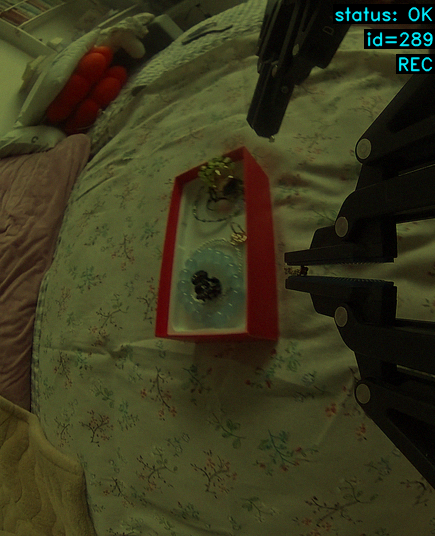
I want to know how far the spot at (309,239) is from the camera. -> Approximately 217 mm.
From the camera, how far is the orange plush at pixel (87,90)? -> It's 610 mm away.
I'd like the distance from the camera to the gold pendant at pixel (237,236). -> Around 221 mm.
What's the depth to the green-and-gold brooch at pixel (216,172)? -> Somewhere near 233 mm.
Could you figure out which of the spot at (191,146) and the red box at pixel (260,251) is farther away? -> the spot at (191,146)
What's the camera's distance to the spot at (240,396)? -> 196 mm.
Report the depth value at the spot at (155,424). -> 230 mm, roughly.
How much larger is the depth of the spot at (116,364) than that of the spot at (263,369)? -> Close to 101 mm.
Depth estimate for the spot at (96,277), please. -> Roughly 351 mm from the viewpoint.
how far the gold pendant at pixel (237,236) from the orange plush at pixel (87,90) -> They're about 890 mm apart.
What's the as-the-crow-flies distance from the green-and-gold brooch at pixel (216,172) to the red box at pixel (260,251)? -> That's roughly 95 mm.
